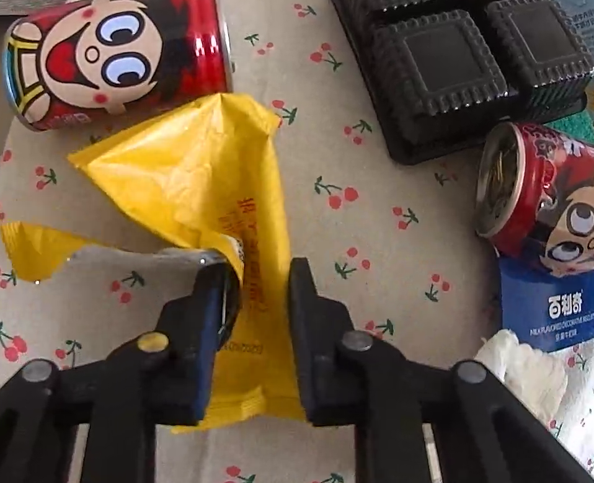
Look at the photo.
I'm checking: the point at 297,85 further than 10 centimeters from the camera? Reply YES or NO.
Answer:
YES
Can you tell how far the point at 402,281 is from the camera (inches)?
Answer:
Maybe 6.1 inches.
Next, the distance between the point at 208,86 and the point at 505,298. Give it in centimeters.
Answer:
Looks like 14.5 centimeters.
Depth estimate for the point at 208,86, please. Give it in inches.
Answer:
Looks like 4.8 inches.
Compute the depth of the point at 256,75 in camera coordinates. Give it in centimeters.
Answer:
It's about 15.8 centimeters away.
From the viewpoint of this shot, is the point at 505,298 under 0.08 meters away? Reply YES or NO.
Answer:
NO
